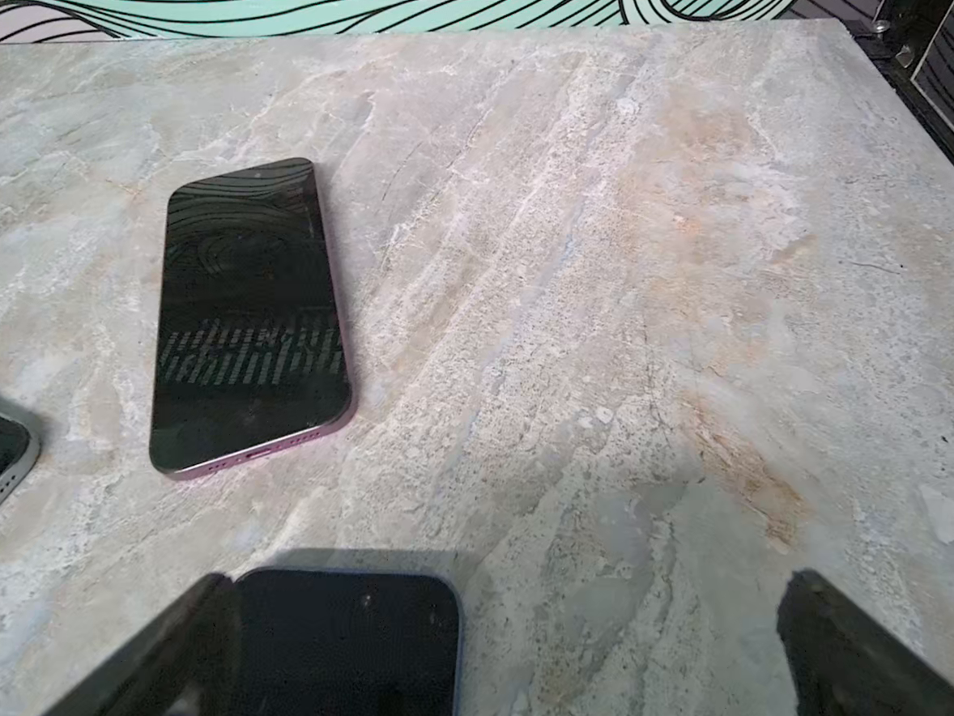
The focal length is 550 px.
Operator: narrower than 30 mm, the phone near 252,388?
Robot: No
